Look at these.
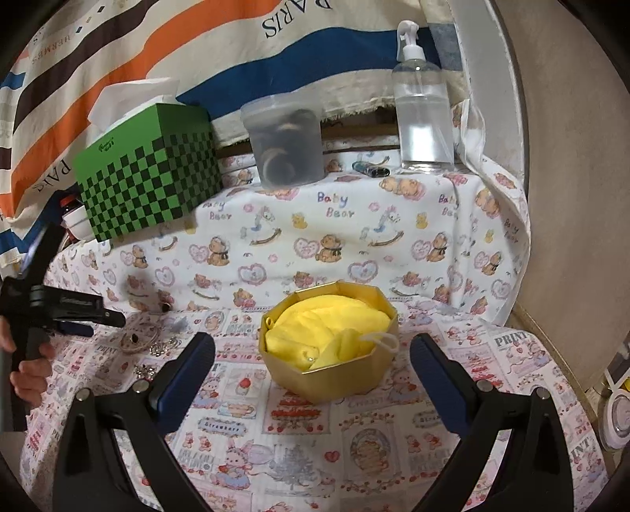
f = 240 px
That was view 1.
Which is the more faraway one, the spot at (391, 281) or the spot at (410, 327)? The spot at (391, 281)
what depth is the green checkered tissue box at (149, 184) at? 20.7 cm
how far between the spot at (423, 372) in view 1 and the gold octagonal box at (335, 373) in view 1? 8.2 cm
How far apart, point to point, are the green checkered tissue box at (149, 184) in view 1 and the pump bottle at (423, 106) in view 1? 32.5 cm
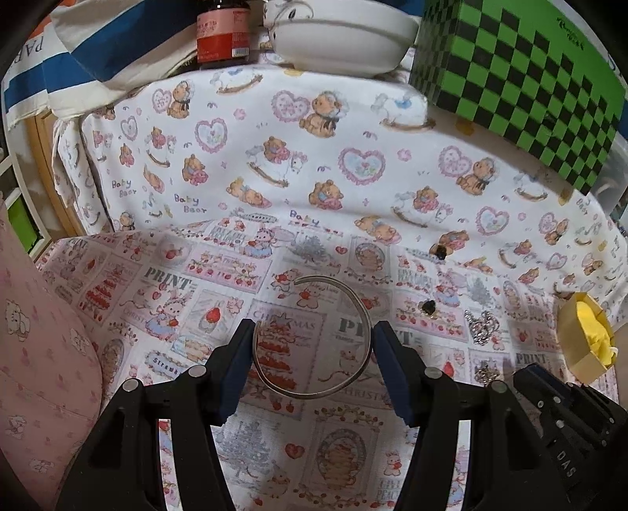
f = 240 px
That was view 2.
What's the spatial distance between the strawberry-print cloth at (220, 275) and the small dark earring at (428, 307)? 17.0 cm
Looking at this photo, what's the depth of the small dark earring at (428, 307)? 17.6 cm
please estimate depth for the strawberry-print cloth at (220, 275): 18.4 cm
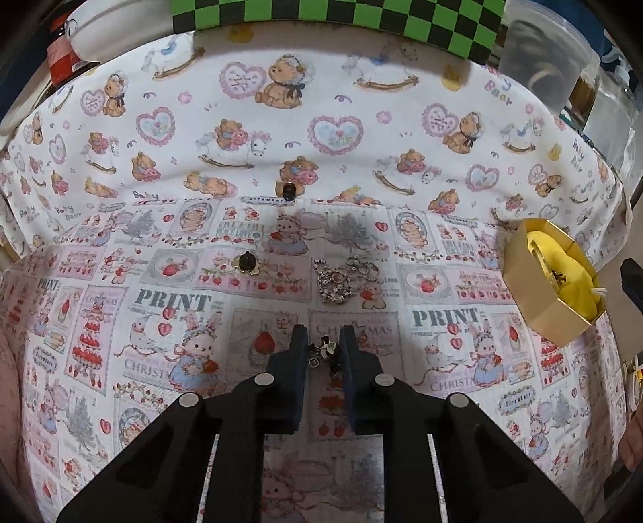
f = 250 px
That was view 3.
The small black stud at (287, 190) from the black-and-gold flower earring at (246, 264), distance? 7.5 cm
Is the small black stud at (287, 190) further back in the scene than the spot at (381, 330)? Yes
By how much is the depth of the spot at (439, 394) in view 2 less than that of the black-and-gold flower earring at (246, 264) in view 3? 8.9 cm
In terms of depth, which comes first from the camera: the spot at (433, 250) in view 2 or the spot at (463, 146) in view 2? The spot at (463, 146) in view 2
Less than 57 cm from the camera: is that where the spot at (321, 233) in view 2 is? Yes
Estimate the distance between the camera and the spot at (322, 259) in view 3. 16.3 cm
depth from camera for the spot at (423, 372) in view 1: 8.9 cm
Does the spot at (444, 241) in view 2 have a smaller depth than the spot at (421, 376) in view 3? No
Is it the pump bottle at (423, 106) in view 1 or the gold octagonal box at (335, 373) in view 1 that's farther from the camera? The pump bottle
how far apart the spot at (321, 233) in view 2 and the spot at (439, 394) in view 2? 18.3 cm
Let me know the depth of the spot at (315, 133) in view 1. 23.6 cm
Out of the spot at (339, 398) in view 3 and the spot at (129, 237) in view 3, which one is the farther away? The spot at (129, 237) in view 3
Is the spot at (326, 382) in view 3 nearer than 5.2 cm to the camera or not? No
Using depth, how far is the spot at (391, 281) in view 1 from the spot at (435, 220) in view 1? 9.2 cm
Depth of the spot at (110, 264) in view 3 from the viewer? 14.0 cm
